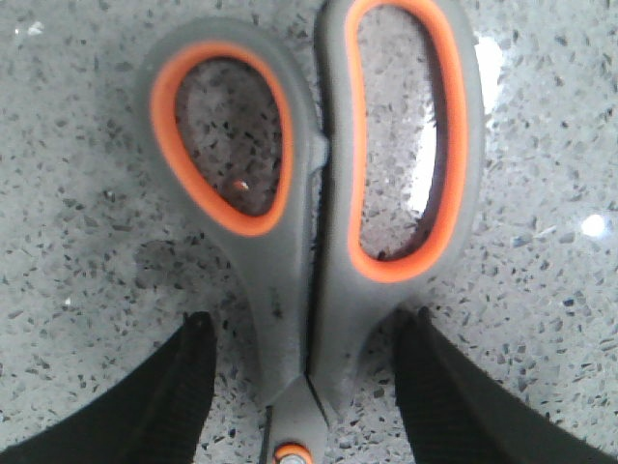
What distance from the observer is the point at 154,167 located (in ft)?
0.370

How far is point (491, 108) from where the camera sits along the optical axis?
0.114 m

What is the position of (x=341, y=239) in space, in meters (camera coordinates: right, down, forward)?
(0.007, 0.006, 0.112)

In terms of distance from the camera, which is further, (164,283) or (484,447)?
(164,283)

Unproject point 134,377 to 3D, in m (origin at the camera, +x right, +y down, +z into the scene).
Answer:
(-0.030, 0.028, 0.082)

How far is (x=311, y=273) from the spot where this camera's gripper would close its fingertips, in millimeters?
18

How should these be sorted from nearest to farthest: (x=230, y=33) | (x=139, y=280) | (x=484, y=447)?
1. (x=484, y=447)
2. (x=230, y=33)
3. (x=139, y=280)

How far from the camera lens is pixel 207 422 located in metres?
0.135

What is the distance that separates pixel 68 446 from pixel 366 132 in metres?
0.082

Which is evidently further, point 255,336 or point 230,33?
point 255,336

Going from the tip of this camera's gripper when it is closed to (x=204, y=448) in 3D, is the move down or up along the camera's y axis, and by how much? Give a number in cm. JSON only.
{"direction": "down", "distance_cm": 3.4}

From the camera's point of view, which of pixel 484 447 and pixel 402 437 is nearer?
pixel 484 447

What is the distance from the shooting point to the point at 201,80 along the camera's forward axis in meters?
0.116

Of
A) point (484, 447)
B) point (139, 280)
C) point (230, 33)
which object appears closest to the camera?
point (484, 447)

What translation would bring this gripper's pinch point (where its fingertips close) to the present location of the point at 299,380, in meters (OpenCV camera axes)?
(-0.002, 0.010, 0.006)

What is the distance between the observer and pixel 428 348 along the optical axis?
3.79 inches

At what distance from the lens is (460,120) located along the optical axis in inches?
4.21

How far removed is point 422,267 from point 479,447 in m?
0.047

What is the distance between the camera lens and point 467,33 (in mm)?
105

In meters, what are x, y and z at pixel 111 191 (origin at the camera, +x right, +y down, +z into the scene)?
(-0.051, -0.005, 0.122)

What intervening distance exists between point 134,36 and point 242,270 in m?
0.061

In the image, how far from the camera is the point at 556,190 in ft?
0.385

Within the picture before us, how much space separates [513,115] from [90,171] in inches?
4.13

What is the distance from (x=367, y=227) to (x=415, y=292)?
0.071 feet

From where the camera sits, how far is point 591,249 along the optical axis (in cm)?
12.0

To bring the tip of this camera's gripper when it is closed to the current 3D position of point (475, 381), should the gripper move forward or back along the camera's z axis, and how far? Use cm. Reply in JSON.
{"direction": "back", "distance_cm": 3.2}

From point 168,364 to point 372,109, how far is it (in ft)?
0.239
